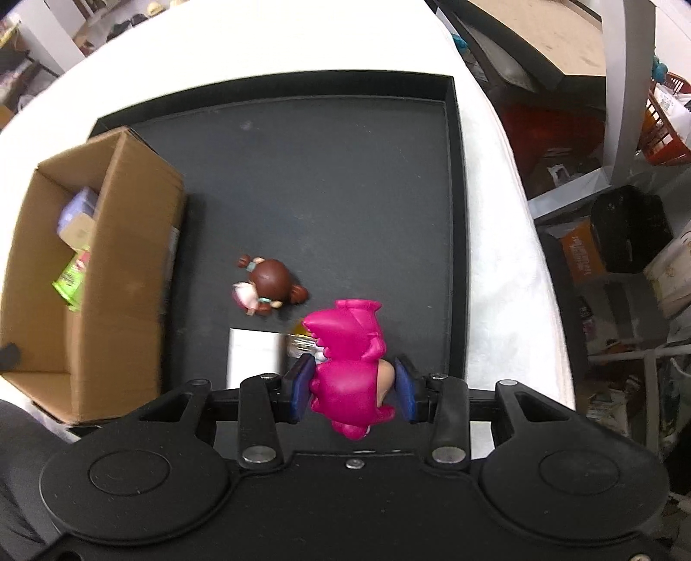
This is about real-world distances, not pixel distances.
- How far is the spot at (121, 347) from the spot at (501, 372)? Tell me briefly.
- My estimate is 264 millimeters.
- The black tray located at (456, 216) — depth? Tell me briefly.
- 231 millimeters.
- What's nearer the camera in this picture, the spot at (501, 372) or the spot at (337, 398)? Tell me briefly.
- That's the spot at (337, 398).
